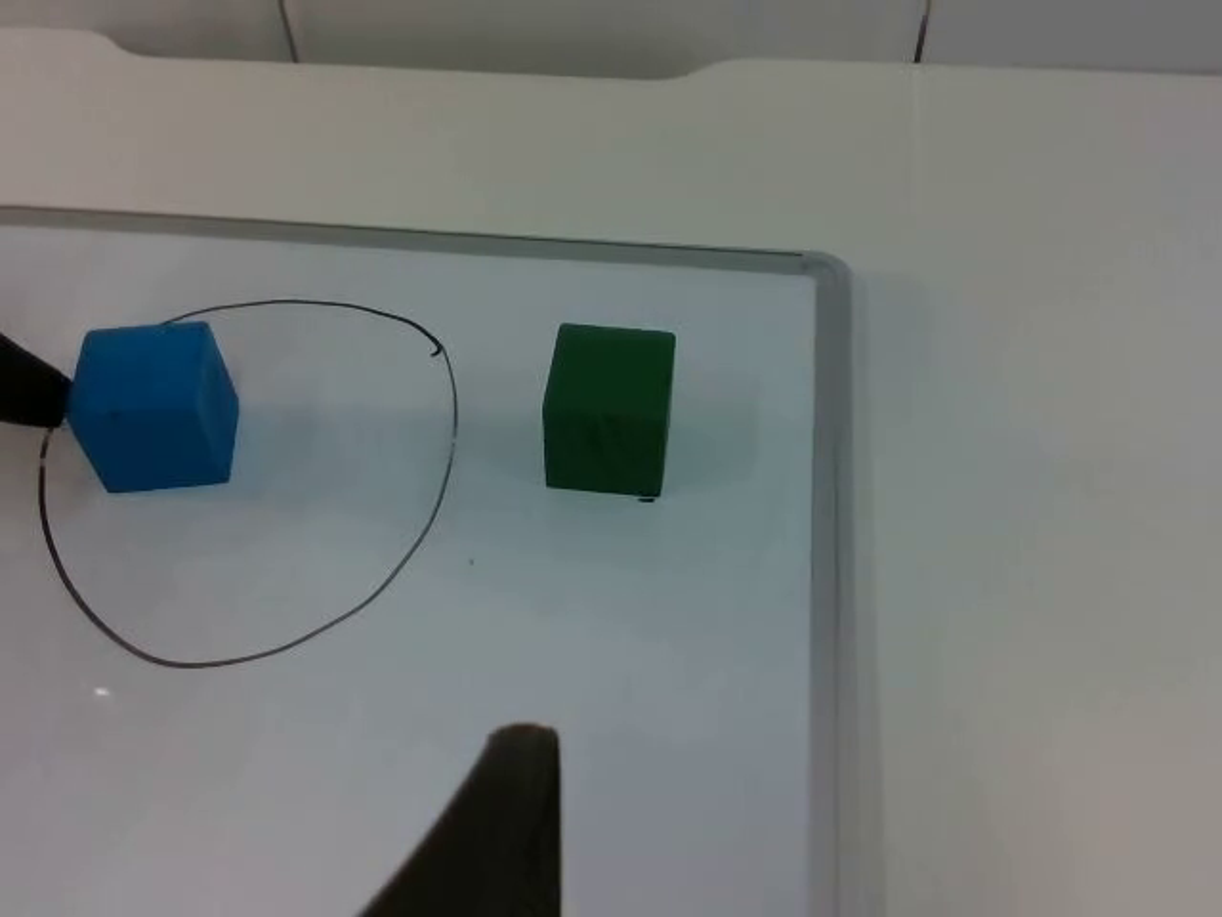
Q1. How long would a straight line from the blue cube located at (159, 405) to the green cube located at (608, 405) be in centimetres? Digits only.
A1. 17.4

